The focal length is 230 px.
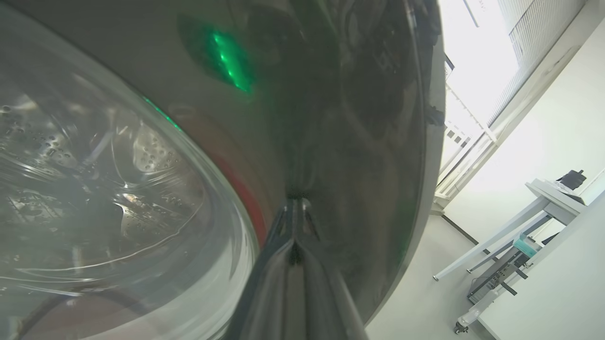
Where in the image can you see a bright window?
(481,56)

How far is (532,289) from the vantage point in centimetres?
110.7

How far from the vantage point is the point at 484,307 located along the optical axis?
1.229 meters

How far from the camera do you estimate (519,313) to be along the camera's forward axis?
1.119 meters

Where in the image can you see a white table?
(543,191)
